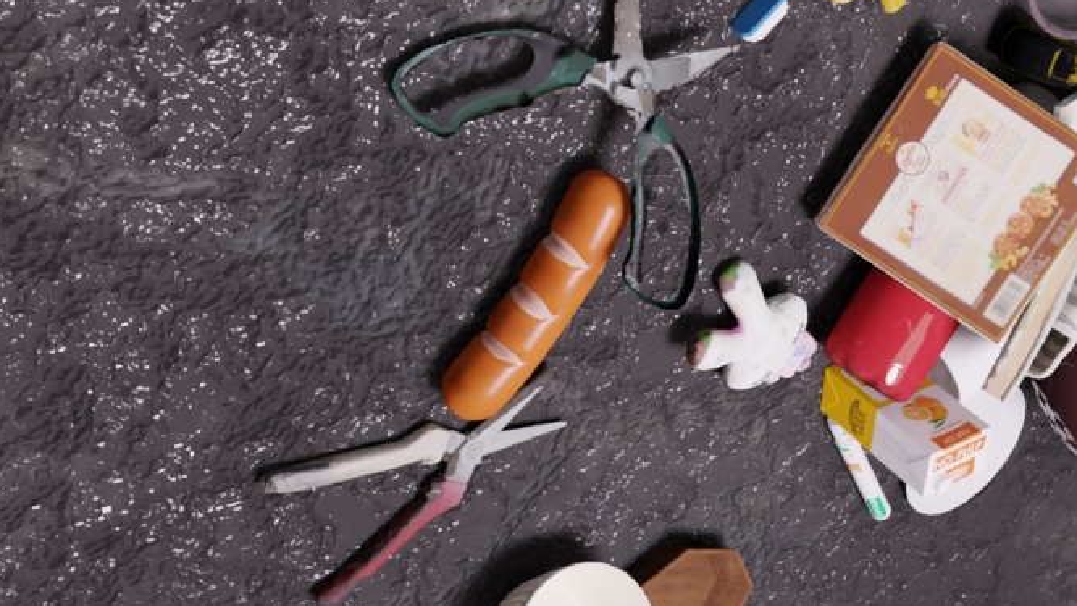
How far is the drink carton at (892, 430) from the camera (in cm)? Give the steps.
Endpoints: (829, 365), (960, 484)
True span ≈ 12.8 cm
Apparent span = √((960 − 829)² + (484 − 365)²) = 177 px
Focal length ≈ 1480 px
Distance = focal length × true span / apparent span = 1480 × 12.8 / 177 = 107.0 cm
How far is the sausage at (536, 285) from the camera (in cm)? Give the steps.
Endpoints: (618, 178), (461, 419)
True span ≈ 16.4 cm
Apparent span = √((618 − 461)² + (419 − 178)²) = 288 px
Distance = focal length × true span / apparent span = 1480 × 16.4 / 288 = 84.3 cm
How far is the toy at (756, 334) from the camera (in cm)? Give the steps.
Endpoints: (718, 292), (817, 344)
True span ≈ 7.5 cm
Apparent span = √((817 − 718)² + (344 − 292)²) = 112 px
Distance = focal length × true span / apparent span = 1480 × 7.5 / 112 = 99.1 cm
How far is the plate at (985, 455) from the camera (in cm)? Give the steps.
Endpoints: (908, 505), (1025, 403)
True span ≈ 13.1 cm
Apparent span = √((1025 − 908)² + (505 − 403)²) = 155 px
Distance = focal length × true span / apparent span = 1480 × 13.1 / 155 = 125.1 cm
